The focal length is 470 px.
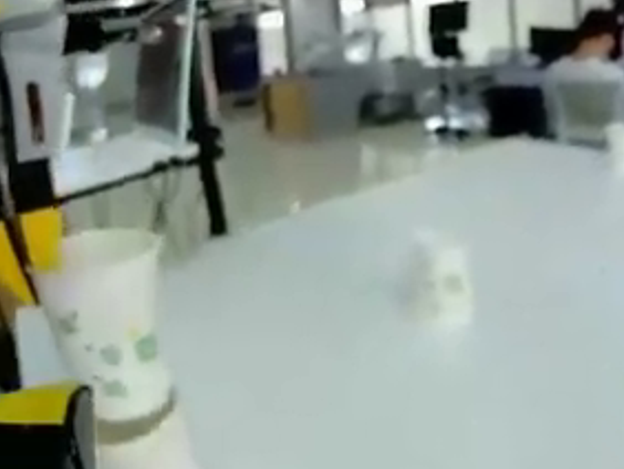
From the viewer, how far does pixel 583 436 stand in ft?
0.892

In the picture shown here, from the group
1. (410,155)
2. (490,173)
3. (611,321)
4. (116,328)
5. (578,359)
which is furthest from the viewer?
(410,155)

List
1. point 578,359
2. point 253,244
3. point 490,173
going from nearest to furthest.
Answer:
point 578,359 → point 253,244 → point 490,173

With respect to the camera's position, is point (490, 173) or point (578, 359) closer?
point (578, 359)

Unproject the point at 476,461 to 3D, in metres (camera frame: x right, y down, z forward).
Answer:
(0.107, 0.158, 0.280)

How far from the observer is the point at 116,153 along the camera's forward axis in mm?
731

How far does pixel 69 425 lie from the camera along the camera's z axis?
0.280 ft

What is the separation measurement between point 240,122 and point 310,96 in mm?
1079

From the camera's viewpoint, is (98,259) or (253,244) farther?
(253,244)

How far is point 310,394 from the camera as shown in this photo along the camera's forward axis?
37.7 centimetres

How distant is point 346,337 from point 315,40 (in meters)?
5.508

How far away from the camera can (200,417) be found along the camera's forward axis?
0.363m

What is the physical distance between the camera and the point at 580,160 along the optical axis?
0.903m

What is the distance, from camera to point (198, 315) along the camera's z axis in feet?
1.710

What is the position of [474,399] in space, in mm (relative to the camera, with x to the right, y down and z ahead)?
(124, 132, 338)

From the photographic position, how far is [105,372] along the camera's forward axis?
0.672ft

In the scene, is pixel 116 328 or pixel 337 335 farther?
pixel 337 335

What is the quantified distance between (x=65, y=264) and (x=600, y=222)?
67.4 centimetres

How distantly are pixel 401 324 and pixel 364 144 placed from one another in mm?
4713

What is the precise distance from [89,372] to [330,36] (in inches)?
224.92

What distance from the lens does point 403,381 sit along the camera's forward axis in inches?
14.75

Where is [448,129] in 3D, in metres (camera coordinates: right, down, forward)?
(1.541, -1.187, 5.081)

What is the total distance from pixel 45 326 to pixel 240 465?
1.172 ft
